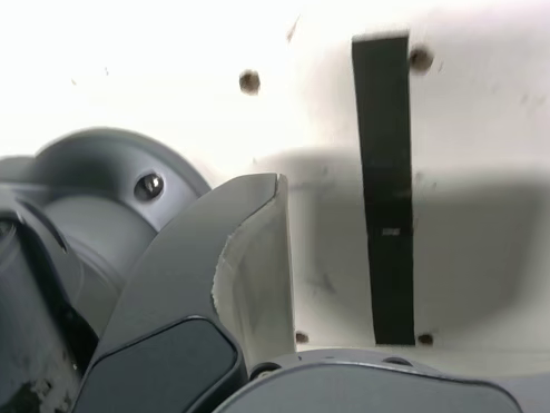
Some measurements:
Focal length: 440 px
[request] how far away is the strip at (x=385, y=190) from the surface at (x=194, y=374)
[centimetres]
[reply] 14
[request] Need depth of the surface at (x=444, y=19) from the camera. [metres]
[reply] 0.15
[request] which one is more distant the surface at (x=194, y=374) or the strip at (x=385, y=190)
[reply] strip at (x=385, y=190)
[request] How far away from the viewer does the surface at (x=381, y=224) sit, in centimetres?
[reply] 19
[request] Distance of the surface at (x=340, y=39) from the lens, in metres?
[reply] 0.16
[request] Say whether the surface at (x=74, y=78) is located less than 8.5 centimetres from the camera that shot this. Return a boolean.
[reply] False
